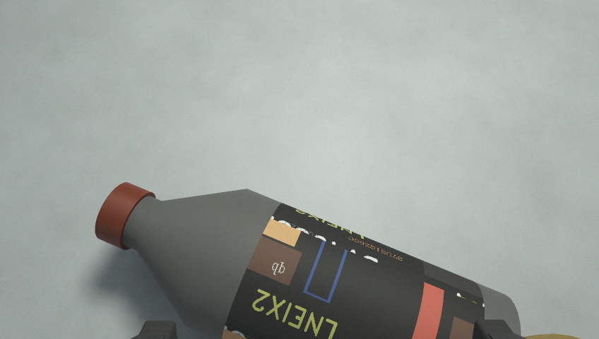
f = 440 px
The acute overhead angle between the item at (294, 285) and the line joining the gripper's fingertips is 22 deg.
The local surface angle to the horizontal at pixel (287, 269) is 2 deg.
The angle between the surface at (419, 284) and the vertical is 66 deg.
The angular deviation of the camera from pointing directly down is 26 deg.
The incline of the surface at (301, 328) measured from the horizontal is 36 deg.
